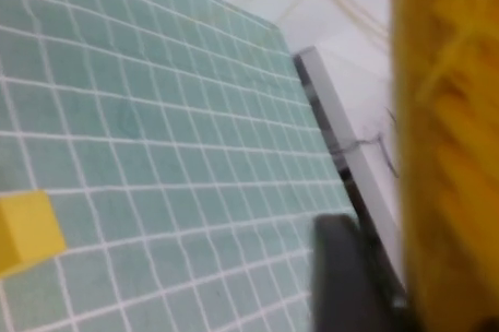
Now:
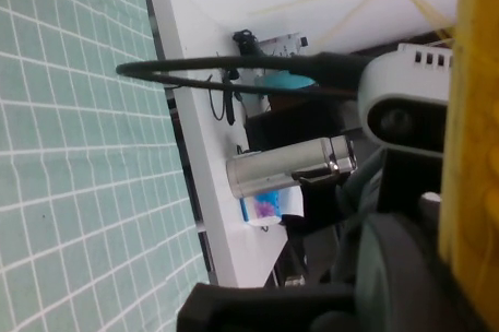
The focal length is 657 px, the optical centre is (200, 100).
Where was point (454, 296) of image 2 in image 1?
on the gripper
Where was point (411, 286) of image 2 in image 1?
on the gripper
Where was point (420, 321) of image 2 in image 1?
on the gripper
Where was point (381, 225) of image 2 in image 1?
on the gripper
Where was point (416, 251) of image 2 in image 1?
on the gripper
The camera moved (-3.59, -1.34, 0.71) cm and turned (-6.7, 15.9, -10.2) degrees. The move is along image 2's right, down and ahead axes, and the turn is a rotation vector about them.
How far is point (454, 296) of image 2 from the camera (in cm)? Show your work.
In image 1: it moves with the camera, so can't triangulate
Estimated depth ≈ 8.3 cm
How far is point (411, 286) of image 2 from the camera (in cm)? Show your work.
In image 1: it moves with the camera, so can't triangulate
Estimated depth ≈ 8.6 cm
